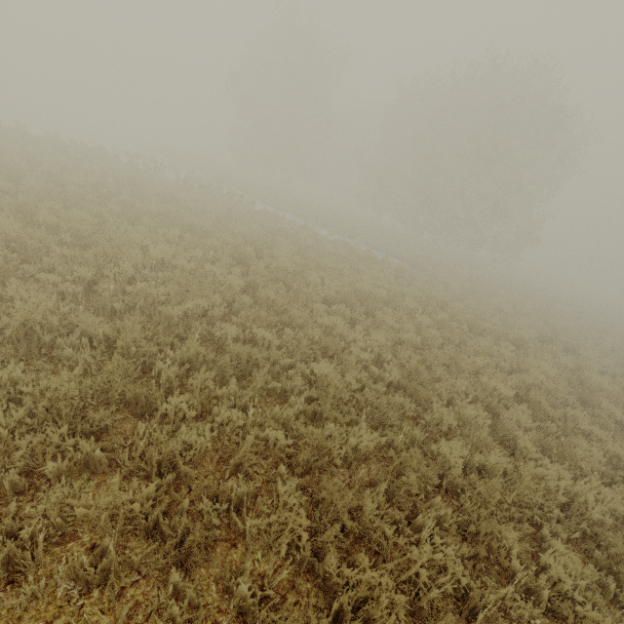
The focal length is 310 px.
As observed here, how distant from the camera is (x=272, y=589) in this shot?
9.35ft

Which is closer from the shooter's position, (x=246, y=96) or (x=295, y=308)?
(x=295, y=308)

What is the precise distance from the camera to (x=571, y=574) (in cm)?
363

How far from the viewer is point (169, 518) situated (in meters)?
2.88

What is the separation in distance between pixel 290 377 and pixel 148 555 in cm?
310

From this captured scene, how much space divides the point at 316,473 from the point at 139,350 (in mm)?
3025

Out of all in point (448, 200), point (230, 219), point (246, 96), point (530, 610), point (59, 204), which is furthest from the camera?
point (246, 96)

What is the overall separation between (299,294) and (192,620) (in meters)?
6.26

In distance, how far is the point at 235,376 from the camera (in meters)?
5.13

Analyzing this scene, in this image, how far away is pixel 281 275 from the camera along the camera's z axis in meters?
9.16

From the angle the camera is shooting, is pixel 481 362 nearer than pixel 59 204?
Yes

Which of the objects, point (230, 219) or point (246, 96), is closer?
point (230, 219)

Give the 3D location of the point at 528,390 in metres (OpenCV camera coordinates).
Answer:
(5.57, 2.02, 8.02)

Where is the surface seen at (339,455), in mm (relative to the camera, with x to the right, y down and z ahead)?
(355, 1838, 3988)

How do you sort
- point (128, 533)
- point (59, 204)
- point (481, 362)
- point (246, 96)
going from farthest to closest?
point (246, 96), point (59, 204), point (481, 362), point (128, 533)

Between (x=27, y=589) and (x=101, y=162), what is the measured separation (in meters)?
19.9

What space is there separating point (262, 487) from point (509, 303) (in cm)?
1831

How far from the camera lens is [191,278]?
24.9ft
